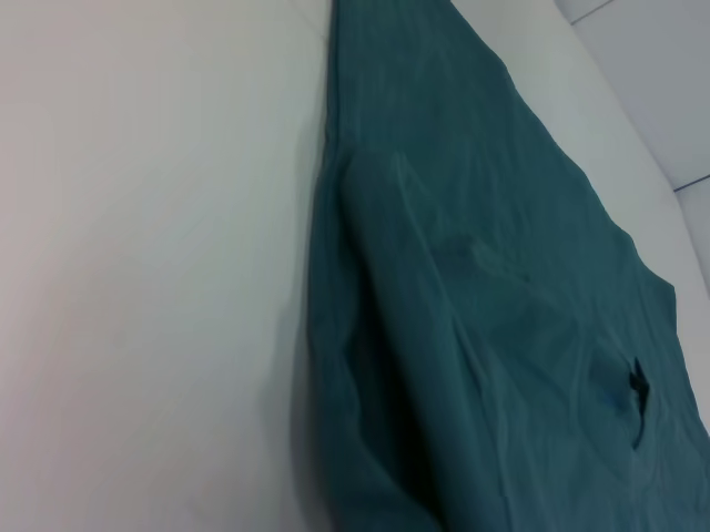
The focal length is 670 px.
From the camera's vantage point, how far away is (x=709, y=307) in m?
0.95

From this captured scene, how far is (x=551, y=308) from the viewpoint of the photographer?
1.358ft

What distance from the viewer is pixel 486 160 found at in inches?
17.03

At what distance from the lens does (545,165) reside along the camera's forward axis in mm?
539

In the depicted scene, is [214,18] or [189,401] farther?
[214,18]

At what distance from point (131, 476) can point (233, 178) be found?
4.12 inches

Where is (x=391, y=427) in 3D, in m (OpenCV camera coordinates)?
(0.015, 0.053, 0.229)

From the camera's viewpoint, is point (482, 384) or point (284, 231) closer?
point (284, 231)

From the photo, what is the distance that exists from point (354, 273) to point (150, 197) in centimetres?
8.5

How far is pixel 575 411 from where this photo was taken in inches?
15.18

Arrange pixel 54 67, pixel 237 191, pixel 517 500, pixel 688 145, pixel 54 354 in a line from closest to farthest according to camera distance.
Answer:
pixel 54 354, pixel 54 67, pixel 237 191, pixel 517 500, pixel 688 145

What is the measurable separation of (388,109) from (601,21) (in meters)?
0.69

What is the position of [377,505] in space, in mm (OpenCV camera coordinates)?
(9, 73, 209)

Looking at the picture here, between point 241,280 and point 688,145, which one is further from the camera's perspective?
point 688,145

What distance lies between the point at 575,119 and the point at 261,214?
1.829ft

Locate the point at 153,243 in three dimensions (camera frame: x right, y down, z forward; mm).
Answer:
(-54, -8, 188)

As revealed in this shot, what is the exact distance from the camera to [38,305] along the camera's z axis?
0.15 meters

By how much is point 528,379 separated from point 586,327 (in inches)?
4.99

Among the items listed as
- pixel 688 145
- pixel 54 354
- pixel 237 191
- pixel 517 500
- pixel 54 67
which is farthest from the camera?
pixel 688 145

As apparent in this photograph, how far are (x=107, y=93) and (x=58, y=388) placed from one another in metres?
0.09

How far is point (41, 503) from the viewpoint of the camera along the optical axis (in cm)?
13.9

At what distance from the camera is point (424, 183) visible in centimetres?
34.2

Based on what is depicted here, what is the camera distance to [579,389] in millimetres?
402
